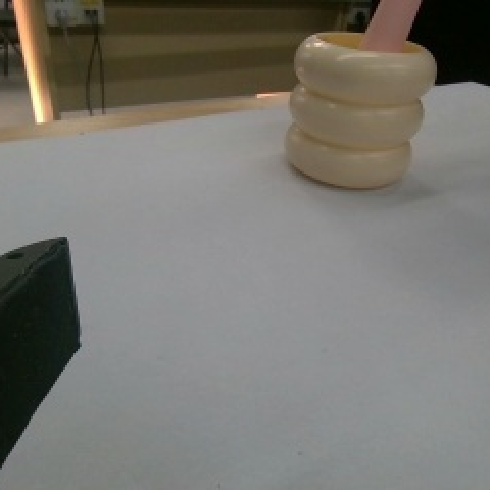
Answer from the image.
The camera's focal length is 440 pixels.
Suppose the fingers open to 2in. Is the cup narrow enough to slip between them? Nope.
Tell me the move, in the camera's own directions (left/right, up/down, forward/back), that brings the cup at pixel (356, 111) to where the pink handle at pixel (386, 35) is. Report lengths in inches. Right: 1.0in; up: 2.2in; forward: 0.3in.
